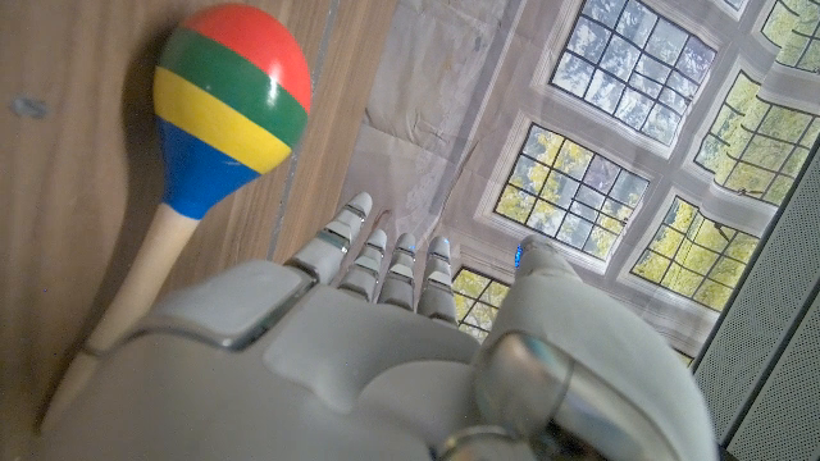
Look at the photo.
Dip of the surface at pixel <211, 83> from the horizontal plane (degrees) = 79
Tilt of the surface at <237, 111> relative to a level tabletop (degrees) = 58
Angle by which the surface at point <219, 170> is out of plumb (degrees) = 33
